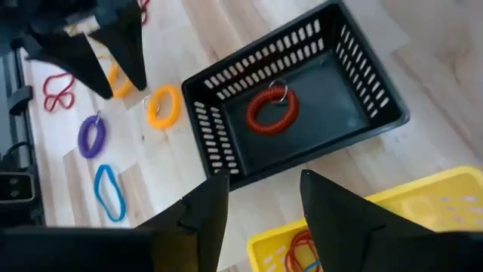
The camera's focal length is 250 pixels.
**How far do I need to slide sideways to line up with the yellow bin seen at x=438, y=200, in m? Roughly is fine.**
Roughly 0.14 meters to the right for the yellow bin seen at x=438, y=200.

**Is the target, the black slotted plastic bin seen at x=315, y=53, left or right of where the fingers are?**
Right, judging by the image.

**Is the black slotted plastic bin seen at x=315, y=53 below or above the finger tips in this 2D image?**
The black slotted plastic bin seen at x=315, y=53 appears above the finger tips in the 2D image.

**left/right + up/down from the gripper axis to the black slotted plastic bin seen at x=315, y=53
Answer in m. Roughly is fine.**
To line the gripper up with the black slotted plastic bin seen at x=315, y=53 in its own frame, it should move 0.06 meters to the right and 0.05 meters up.

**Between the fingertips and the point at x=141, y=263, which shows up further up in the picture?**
In the picture, the fingertips appear further up.

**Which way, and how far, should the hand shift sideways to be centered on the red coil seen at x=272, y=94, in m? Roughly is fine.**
0.02 meters to the right, more or less.

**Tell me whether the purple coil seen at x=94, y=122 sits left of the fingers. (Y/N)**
Y

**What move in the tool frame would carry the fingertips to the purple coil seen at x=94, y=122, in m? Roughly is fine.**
The fingertips will meet the purple coil seen at x=94, y=122 after a gripper-frame move of 0.22 meters to the left, 0.04 meters down and 0.23 meters forward.

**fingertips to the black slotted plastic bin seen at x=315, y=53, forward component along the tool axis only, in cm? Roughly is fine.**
The black slotted plastic bin seen at x=315, y=53 is 15 centimeters ahead.

